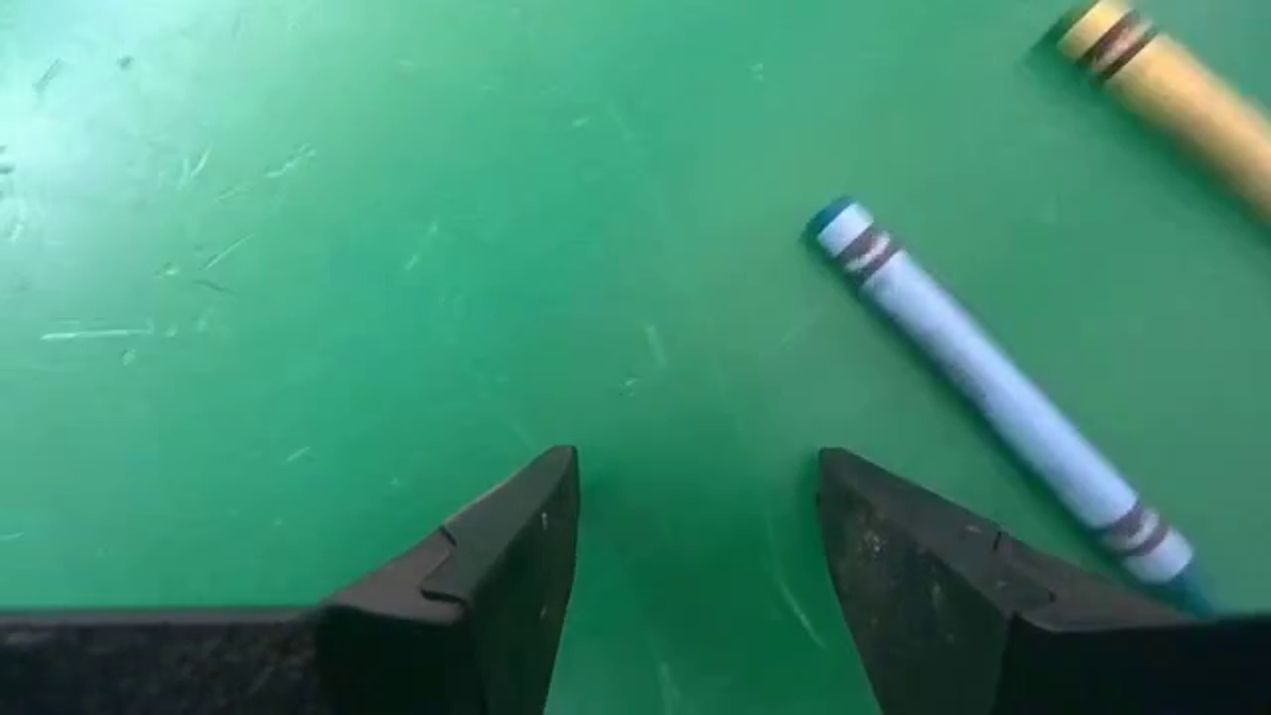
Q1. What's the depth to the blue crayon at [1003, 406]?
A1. ~10.6 cm

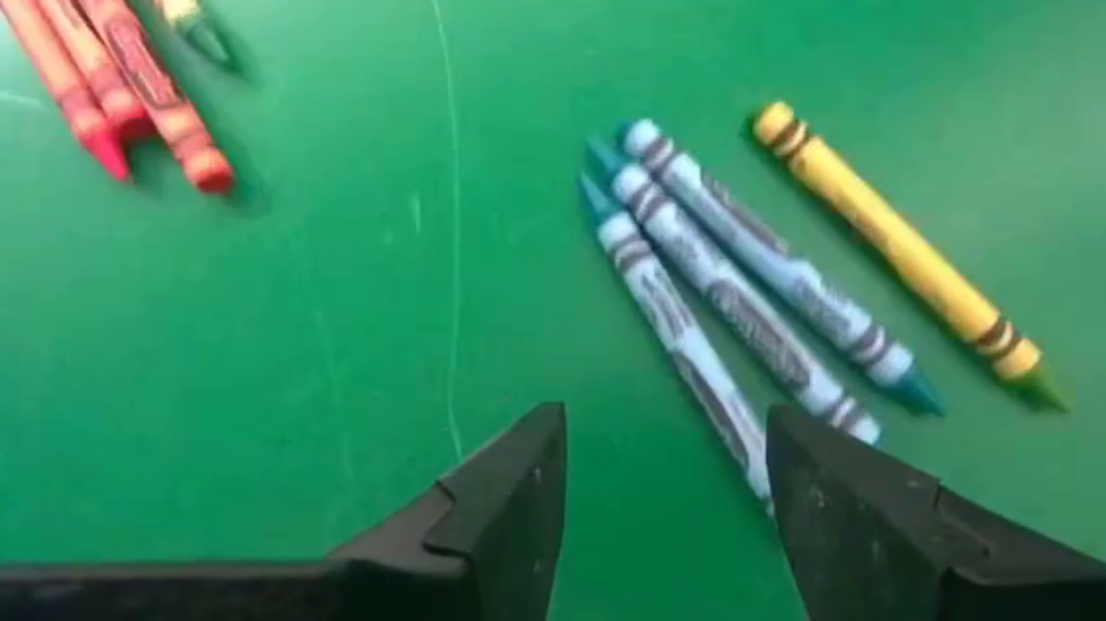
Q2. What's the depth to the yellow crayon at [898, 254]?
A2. ~13.7 cm

